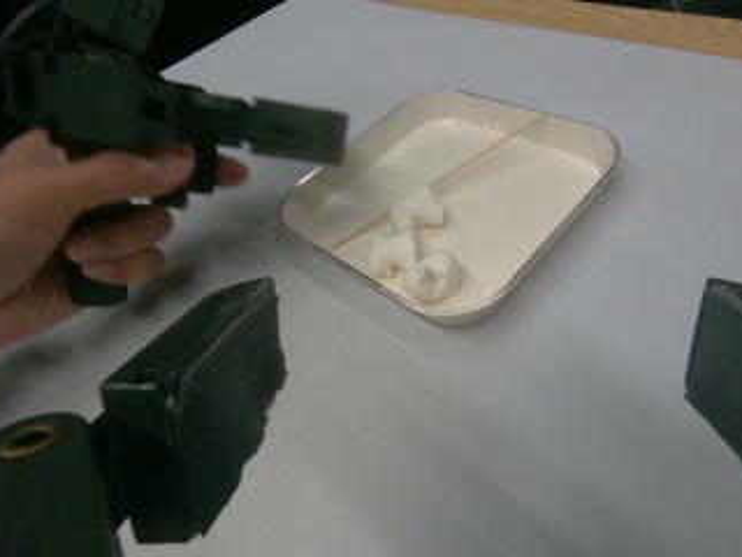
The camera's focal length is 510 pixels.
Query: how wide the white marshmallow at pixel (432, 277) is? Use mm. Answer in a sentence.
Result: In reality, the white marshmallow at pixel (432, 277) is 26 millimetres wide.
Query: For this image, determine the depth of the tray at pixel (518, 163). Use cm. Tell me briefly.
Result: The tray at pixel (518, 163) sits 29.5 centimetres from the camera.
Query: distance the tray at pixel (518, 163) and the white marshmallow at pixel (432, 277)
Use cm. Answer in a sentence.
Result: The vector from the tray at pixel (518, 163) to the white marshmallow at pixel (432, 277) has a length of 9.9 centimetres.
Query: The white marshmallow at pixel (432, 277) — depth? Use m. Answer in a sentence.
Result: Along the camera's viewing axis, the white marshmallow at pixel (432, 277) is 0.241 metres out.
